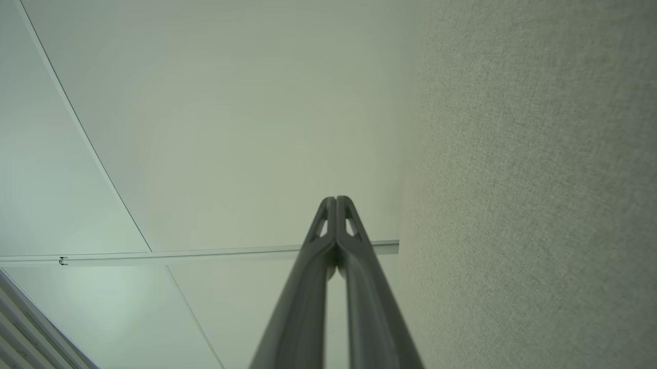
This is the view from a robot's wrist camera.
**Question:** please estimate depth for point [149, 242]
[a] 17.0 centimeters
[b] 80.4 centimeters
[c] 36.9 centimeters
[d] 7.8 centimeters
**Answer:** b

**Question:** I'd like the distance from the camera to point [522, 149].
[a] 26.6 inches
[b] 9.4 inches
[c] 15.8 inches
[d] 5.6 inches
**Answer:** d

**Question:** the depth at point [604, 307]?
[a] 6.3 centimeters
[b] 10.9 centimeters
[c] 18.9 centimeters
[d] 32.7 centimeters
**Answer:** b

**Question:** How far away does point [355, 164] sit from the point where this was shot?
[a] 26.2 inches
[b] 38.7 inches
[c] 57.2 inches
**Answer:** a

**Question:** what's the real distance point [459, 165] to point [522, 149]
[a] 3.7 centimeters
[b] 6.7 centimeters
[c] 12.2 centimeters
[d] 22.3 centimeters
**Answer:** b

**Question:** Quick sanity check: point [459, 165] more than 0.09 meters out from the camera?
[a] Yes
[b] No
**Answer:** a

